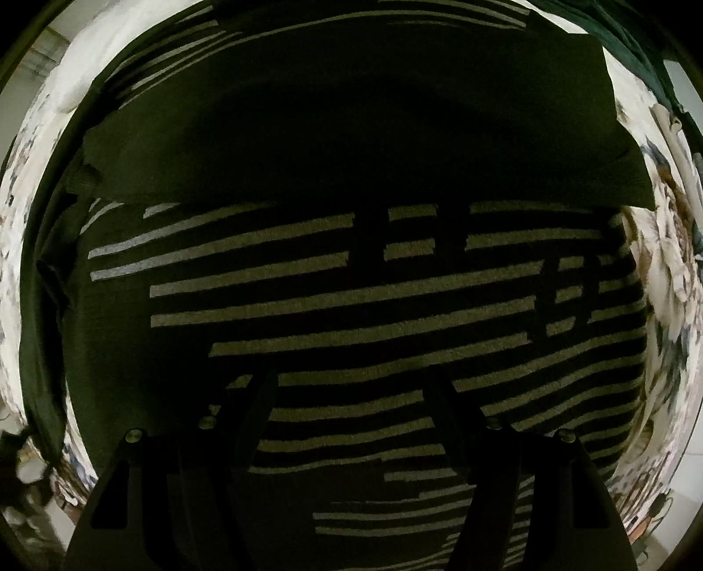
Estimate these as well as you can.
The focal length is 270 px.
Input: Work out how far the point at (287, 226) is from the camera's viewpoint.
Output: 11.2 cm
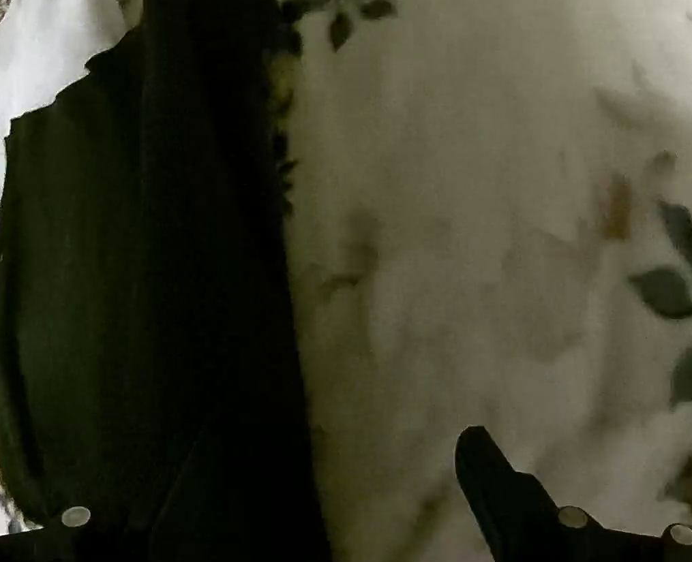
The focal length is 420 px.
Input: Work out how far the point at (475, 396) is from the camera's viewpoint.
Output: 14.3 cm
